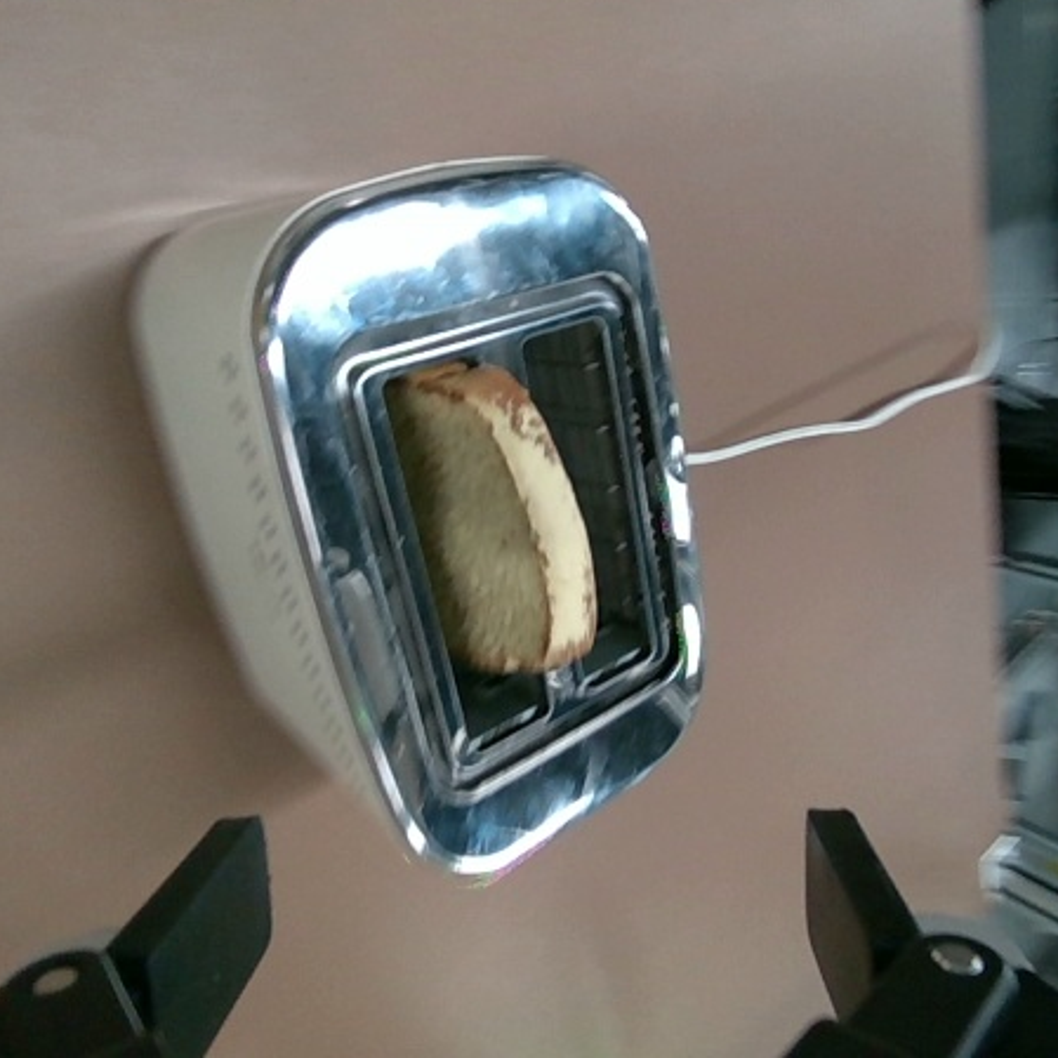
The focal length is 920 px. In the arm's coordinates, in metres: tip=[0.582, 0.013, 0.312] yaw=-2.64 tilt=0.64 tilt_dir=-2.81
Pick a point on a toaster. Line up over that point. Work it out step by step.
Toaster: at (312, 566)
Going straight down, the gripper lands at: (163, 513)
Gap right in the image ≈ 0.009 m
Gap up in the image ≈ 0.014 m, ignoring height (the point only appears below the landing spot because of the viewpoint)
Image right, in the arm's axes = (cos(yaw), sin(yaw)) = (cos(-2.64), sin(-2.64)) = (-0.877, -0.481)
Image up, in the arm's axes = (-sin(yaw), cos(yaw)) = (0.481, -0.877)
Move = gap right × image right + gap up × image up = 0.009 × (-0.877, -0.481) + 0.014 × (0.481, -0.877) = (-0.001, -0.017) m
Goal = tip + move = (0.582, 0.013) + (-0.001, -0.017) = (0.581, -0.004) m
Length of the move = √((-0.001)² + (-0.017)²) = 0.017 m
Lined up before the move (within 0.02 m)? 0.017 < 0.02, so yes
